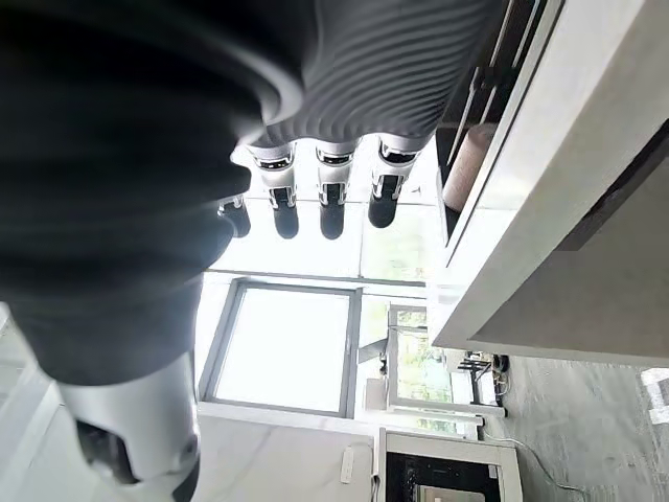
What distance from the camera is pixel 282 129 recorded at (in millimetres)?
92

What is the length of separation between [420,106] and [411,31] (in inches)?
0.89

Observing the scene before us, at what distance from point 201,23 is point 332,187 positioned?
0.411ft

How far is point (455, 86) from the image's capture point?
3.31 inches

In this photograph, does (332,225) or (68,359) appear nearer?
(68,359)

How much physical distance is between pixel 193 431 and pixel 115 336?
3.5 centimetres

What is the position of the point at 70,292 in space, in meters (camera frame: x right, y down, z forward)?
(-0.036, 0.004, 0.049)

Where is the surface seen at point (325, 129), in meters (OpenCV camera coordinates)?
(0.002, -0.039, 0.093)

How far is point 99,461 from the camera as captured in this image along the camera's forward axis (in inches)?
2.40

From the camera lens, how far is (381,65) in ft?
0.235

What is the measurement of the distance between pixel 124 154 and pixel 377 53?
0.174 ft

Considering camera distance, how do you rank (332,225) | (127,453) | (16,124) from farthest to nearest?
(332,225) → (127,453) → (16,124)

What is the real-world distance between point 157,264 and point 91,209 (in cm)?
1.2

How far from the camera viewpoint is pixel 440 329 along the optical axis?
0.495 m

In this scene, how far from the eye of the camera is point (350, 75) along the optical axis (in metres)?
0.074

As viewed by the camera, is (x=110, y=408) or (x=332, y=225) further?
(x=332, y=225)

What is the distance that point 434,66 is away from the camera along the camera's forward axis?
73 mm

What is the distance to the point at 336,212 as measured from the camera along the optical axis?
0.626ft

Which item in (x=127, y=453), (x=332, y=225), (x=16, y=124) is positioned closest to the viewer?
(x=16, y=124)

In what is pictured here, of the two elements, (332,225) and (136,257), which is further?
(332,225)

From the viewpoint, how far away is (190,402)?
72 millimetres

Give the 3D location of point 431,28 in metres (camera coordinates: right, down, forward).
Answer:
(0.022, -0.046, 0.064)

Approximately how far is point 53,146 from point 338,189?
0.444 ft
